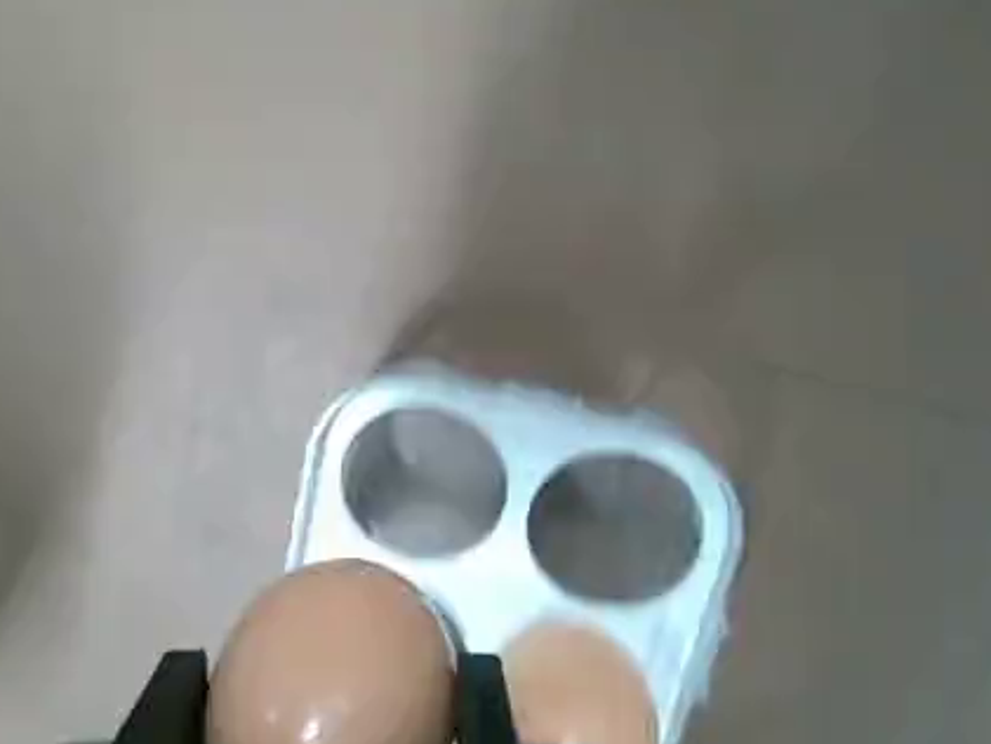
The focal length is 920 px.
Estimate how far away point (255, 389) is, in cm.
25.5
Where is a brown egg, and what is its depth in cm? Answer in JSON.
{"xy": [328, 707], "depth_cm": 14.1}
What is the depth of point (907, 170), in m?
0.218
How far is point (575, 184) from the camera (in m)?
0.230
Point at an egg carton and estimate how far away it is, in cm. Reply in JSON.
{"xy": [523, 505], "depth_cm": 22.1}
